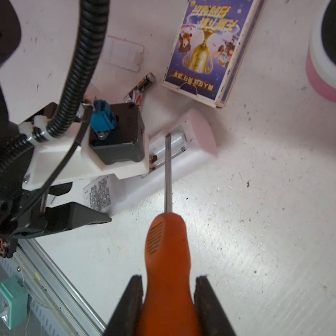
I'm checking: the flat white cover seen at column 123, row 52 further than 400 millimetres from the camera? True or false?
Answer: false
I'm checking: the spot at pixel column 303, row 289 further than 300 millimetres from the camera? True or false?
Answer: false
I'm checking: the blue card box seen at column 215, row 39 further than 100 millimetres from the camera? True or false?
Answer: true
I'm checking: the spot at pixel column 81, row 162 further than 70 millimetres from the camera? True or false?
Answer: true
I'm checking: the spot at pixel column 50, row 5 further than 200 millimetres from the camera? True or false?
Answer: true
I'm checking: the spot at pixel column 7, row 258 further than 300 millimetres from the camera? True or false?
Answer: true
